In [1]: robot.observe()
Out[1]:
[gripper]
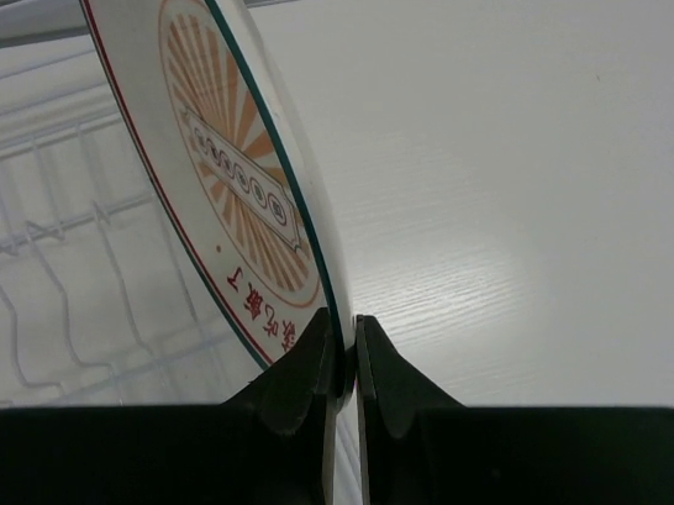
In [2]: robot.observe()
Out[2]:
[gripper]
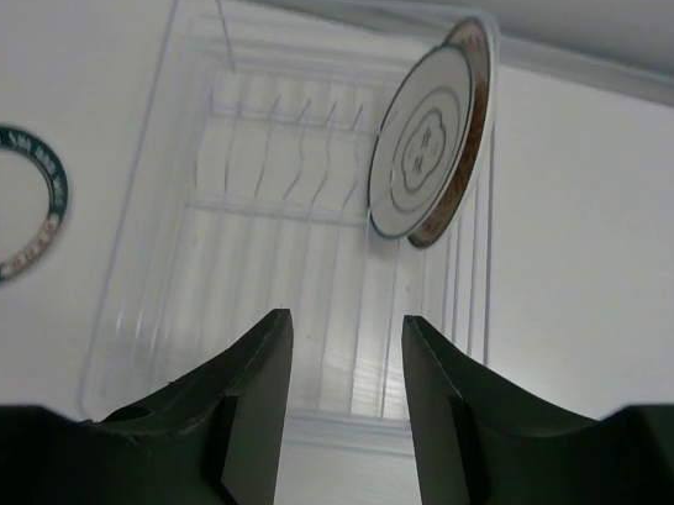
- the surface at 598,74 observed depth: 57 cm.
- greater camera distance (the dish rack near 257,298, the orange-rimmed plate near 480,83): The dish rack.
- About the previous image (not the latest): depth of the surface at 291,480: 6 cm.
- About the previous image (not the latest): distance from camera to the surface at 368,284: 35 cm.
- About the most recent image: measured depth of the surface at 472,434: 6 cm.
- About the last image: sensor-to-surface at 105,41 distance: 57 cm.
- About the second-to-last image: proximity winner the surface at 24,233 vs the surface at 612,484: The surface at 612,484.
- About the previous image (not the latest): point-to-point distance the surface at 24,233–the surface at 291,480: 35 cm.
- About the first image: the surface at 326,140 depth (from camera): 36 cm.
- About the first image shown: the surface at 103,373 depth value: 33 cm.
